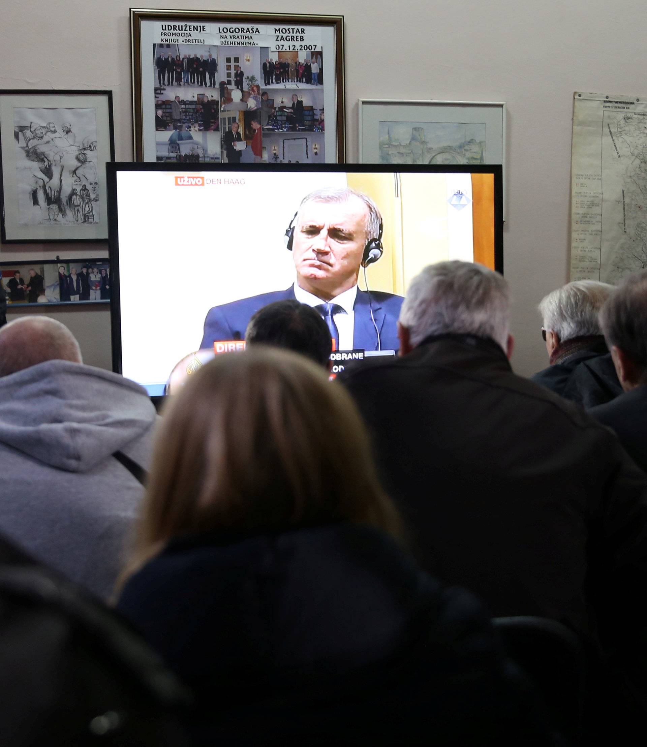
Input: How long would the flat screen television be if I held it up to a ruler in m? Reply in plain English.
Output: In the real world, the longest dimension of the flat screen television is about 1.03 m.
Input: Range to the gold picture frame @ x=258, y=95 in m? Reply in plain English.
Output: In this image, the depth of the gold picture frame @ x=258, y=95 is roughly 3.23 m.
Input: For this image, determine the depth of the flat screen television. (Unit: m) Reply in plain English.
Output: The flat screen television is at a depth of 3.15 m.
